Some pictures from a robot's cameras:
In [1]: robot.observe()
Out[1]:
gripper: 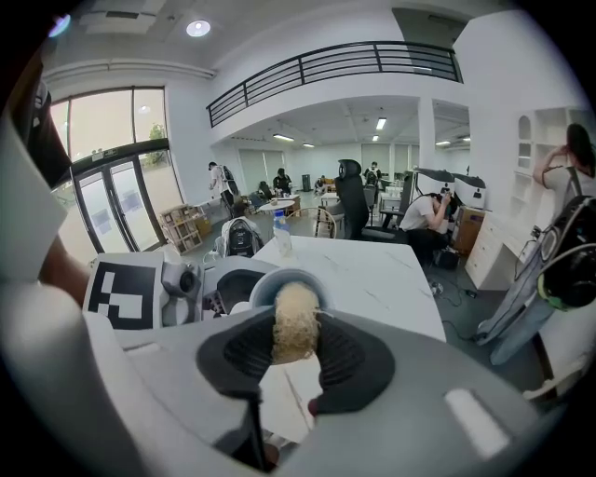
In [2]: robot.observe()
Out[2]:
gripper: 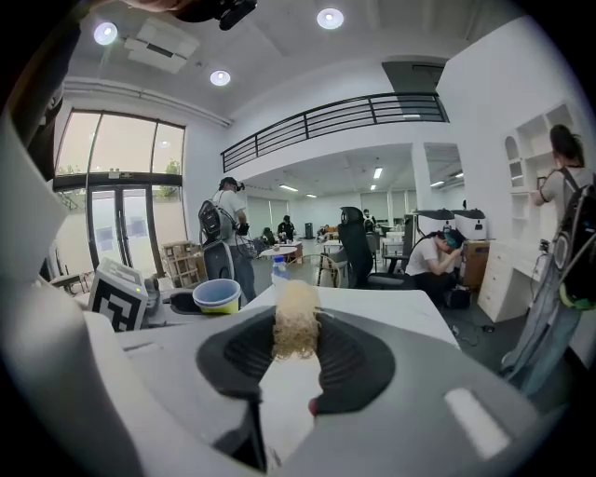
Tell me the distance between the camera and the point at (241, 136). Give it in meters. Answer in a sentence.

From the viewpoint of this photo, the point at (241, 136) is 3.59 m away.

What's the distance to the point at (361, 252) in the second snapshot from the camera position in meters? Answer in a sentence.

The scene depth at the point at (361, 252) in the second snapshot is 1.16 m.

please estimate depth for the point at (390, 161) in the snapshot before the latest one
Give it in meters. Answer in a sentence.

Looking through the camera, the point at (390, 161) in the snapshot before the latest one is about 5.12 m away.

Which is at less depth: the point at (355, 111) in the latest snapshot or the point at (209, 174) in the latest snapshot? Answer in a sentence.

Between the point at (355, 111) in the latest snapshot and the point at (209, 174) in the latest snapshot, the one that comes first in depth is the point at (355, 111) in the latest snapshot.

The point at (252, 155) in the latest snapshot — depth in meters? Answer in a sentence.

The distance from the camera to the point at (252, 155) in the latest snapshot is 3.50 m.

